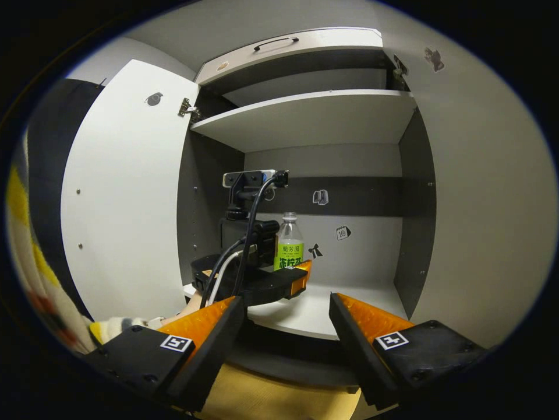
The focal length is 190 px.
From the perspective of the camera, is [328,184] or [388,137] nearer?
[388,137]

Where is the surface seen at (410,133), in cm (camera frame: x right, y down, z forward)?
(25.6, -17.4, 27.1)

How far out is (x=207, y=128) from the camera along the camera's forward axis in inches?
15.10

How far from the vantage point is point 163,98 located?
277mm

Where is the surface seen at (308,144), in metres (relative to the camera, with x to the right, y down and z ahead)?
(0.081, -0.211, 0.498)

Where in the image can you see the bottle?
(290, 245)

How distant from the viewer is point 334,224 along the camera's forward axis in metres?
0.481

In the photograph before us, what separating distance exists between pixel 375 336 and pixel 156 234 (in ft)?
1.272

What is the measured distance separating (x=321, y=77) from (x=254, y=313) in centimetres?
64.0

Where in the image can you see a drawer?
(287, 44)

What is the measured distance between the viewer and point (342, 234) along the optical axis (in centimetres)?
47.3

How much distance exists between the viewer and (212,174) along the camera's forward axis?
468 millimetres

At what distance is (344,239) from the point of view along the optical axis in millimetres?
471

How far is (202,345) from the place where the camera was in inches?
2.62

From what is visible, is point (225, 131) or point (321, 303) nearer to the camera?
point (321, 303)

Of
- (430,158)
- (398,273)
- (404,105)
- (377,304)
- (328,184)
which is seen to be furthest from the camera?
(328,184)

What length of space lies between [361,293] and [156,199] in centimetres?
51.5

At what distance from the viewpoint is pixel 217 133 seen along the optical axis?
1.384 feet

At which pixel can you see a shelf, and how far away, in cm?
[310,116], 33.4 cm

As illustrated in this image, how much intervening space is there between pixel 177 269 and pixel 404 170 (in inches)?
23.24
